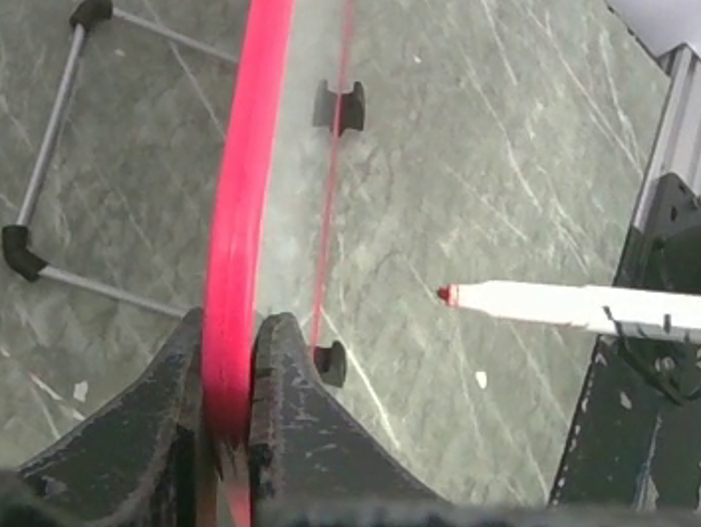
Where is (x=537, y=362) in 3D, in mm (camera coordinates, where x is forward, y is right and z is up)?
(549, 115, -61)

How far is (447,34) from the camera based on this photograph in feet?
2.007

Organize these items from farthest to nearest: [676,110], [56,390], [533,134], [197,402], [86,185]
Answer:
[676,110] > [533,134] > [86,185] > [56,390] > [197,402]

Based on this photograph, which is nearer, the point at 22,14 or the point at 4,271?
the point at 4,271

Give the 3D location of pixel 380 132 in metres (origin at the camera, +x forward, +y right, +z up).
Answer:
(0.533, 0.017, 0.082)

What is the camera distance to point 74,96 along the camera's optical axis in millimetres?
404

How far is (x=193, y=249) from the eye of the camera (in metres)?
0.419

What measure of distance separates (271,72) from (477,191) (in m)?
0.467

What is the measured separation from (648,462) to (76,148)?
0.411m

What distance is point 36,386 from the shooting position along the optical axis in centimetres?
34.8

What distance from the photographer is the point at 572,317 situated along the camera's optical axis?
7.16 inches

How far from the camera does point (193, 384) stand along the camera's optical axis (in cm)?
10.7

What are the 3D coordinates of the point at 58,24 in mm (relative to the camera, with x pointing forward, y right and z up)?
(411, -146, 119)

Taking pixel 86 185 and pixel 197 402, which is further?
pixel 86 185

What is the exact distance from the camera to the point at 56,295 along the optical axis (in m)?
0.367

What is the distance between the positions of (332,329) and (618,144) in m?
0.358

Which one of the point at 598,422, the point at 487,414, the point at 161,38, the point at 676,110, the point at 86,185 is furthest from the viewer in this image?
the point at 676,110

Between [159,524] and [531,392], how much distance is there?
49.3cm

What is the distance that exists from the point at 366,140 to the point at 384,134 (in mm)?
16

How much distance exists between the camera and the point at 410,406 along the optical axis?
18.60 inches

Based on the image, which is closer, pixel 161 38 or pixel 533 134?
pixel 161 38

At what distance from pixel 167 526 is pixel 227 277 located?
0.157 feet

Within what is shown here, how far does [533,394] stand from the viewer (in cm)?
53.7
